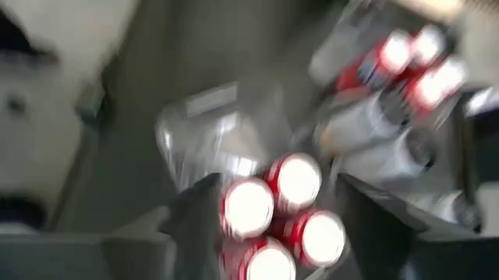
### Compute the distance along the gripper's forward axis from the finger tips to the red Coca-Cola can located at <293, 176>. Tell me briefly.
Around 6.7 inches to go.

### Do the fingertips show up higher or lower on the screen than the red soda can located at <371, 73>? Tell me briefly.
In the 2D image, the fingertips appear lower than the red soda can located at <371, 73>.

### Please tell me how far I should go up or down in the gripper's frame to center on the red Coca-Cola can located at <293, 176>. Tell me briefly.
Move 3.5 inches down.

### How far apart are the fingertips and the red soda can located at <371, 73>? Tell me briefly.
approx 14.0 inches

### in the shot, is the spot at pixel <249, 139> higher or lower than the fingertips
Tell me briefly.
In the shot, the spot at pixel <249, 139> appears higher than the fingertips.

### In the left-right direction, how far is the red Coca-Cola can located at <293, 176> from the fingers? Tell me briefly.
Around 1.5 inches to the right.

